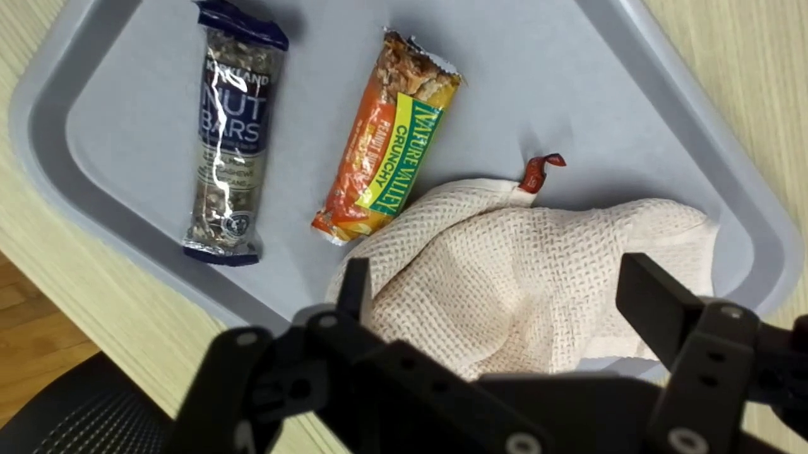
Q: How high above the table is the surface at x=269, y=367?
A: 7.2 inches
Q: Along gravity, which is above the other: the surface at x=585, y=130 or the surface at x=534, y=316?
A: the surface at x=534, y=316
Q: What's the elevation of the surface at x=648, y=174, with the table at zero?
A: 0.0 inches
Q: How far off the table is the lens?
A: 10.1 inches
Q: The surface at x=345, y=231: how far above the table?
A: 0.9 inches
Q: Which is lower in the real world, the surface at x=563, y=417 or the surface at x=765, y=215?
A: the surface at x=765, y=215
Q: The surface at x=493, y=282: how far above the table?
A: 0.7 inches
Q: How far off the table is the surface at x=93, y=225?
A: 0.7 inches
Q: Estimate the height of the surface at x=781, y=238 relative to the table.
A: 0.7 inches
